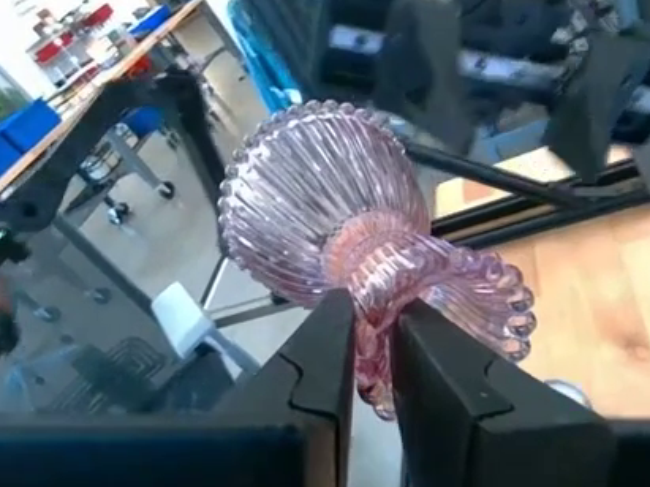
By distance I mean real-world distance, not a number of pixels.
The distance separating point (90, 27) and point (37, 46) is roughly 0.51 metres.
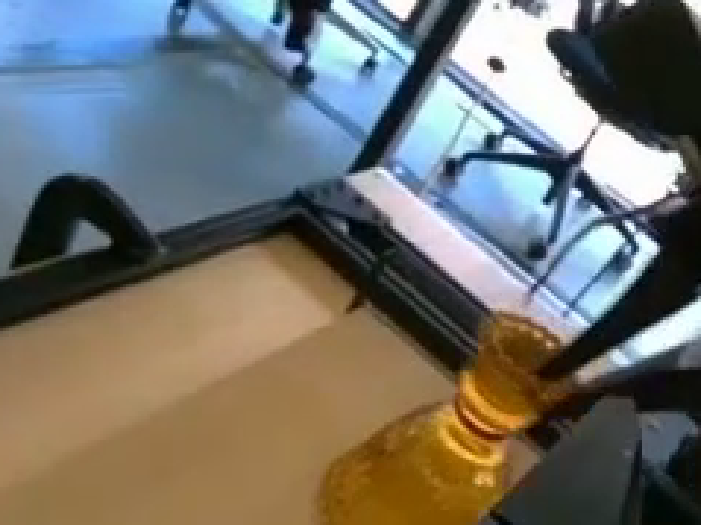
The distance separating point (438, 297) and point (230, 379) is roughly 0.39 metres.
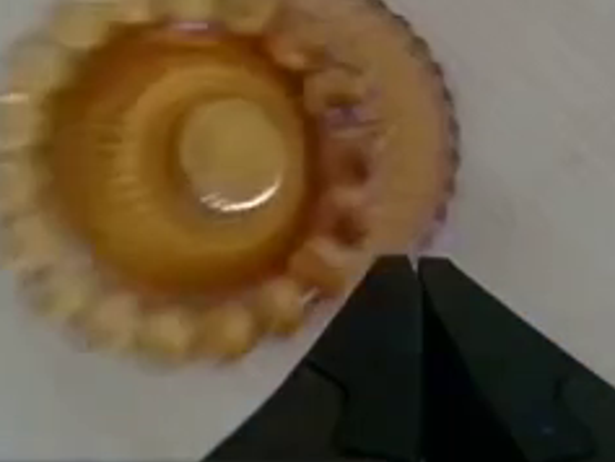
The distance separating point (229, 94) and point (478, 271) is roughly 0.06 metres.
